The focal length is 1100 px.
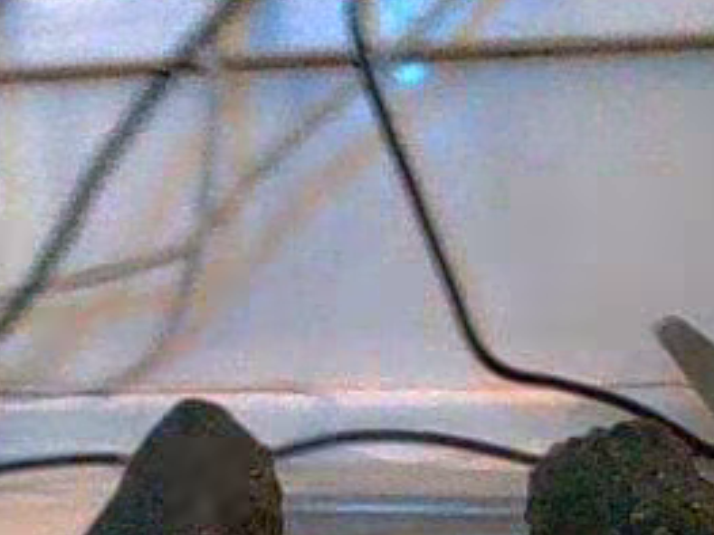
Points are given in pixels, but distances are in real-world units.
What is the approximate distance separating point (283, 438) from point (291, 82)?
17.5 cm

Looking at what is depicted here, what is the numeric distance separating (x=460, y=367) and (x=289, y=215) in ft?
0.370

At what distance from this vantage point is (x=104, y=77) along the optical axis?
547mm

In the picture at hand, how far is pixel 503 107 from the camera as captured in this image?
52.4 cm

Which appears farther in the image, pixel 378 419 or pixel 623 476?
pixel 378 419

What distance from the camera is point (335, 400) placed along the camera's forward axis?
1.781 ft

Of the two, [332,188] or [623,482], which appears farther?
[332,188]

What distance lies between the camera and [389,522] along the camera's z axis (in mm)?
460

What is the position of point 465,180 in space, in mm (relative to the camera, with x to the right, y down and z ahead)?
(52, -41, 528)

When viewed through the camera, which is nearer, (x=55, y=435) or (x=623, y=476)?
(x=623, y=476)

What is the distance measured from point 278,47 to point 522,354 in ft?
0.614

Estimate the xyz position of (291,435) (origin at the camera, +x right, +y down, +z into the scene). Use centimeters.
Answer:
(-3.3, 8.5, 54.2)

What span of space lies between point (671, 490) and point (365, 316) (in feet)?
1.492

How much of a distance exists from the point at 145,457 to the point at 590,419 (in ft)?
1.465

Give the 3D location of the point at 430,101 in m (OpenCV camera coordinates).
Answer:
(0.034, -0.078, 0.528)

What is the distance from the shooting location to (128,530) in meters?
0.078

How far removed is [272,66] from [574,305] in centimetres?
18.5

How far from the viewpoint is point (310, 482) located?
1.670 ft

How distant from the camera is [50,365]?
22.08 inches

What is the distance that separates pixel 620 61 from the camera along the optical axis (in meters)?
0.517

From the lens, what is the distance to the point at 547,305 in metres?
0.529
